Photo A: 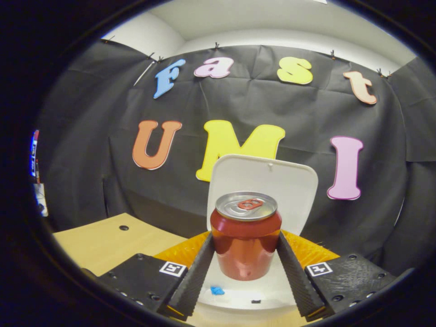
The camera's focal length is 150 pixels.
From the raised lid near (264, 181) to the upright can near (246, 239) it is 6 in.
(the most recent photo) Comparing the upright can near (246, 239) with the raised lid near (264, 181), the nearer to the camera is the upright can.
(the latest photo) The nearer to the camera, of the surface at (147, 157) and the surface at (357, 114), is the surface at (357, 114).
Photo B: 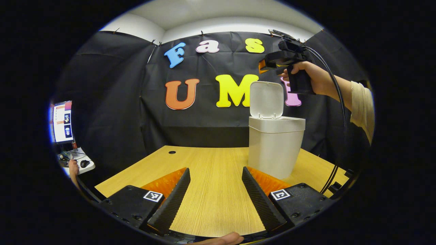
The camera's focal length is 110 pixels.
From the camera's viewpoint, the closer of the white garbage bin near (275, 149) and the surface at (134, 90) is the white garbage bin near (275, 149).
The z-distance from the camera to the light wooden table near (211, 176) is 16 in.
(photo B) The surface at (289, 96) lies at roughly 29 in from the camera.
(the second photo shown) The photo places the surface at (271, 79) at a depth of 31 in.
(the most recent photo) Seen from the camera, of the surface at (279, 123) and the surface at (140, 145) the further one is the surface at (140, 145).
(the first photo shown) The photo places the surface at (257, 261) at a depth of 4 in.
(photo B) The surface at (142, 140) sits 33 in from the camera.
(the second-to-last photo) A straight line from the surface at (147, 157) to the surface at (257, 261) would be 30 in long.
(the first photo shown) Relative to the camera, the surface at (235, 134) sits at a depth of 24 in.
